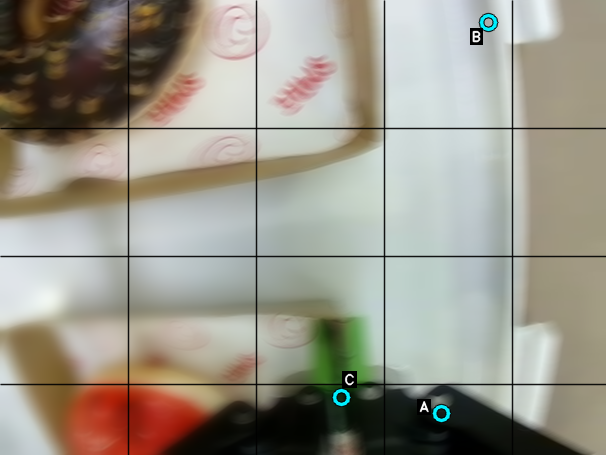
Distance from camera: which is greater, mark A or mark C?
Mark C is deeper.

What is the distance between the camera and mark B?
It's about 114 mm away.

